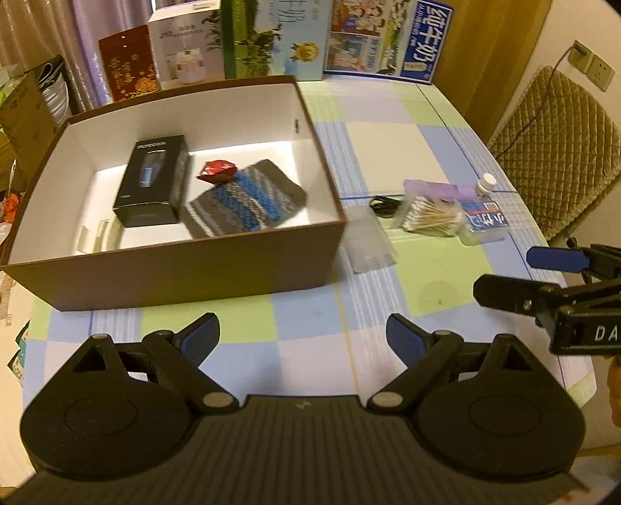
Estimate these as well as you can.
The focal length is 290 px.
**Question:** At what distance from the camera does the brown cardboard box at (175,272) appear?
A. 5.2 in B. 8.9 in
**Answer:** B. 8.9 in

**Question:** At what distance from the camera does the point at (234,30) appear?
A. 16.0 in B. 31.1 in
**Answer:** A. 16.0 in

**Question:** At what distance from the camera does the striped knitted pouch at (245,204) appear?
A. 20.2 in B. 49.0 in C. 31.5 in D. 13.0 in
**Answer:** D. 13.0 in

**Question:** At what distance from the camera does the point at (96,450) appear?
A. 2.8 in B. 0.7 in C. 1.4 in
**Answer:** C. 1.4 in

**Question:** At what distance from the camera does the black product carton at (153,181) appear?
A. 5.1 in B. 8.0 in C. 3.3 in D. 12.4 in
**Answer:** D. 12.4 in

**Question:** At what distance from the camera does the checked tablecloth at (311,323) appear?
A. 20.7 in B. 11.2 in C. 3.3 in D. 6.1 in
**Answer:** B. 11.2 in

